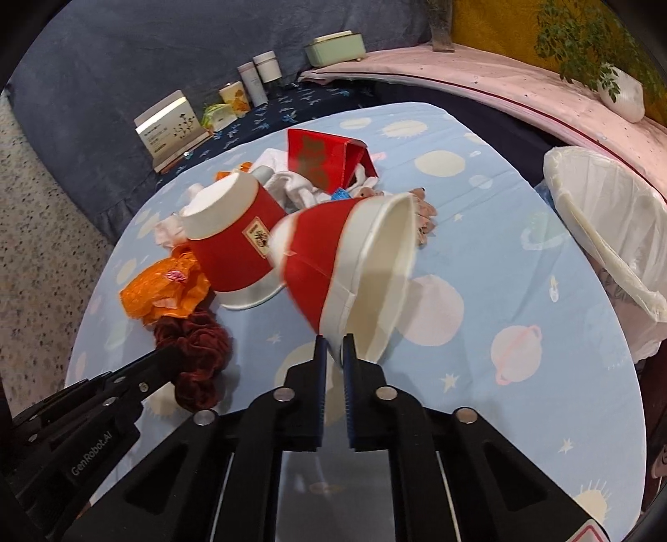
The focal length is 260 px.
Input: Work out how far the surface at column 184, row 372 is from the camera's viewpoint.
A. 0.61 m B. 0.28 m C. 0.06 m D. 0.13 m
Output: D
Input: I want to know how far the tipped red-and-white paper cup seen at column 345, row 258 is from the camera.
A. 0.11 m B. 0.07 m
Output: A
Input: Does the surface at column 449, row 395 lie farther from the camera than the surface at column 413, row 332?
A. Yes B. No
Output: B
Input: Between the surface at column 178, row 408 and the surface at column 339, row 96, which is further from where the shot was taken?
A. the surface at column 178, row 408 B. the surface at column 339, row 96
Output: B
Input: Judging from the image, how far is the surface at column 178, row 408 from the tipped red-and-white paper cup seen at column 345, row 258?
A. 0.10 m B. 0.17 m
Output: B
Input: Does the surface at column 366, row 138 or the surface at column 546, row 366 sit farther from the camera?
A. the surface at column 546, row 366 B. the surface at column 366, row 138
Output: B
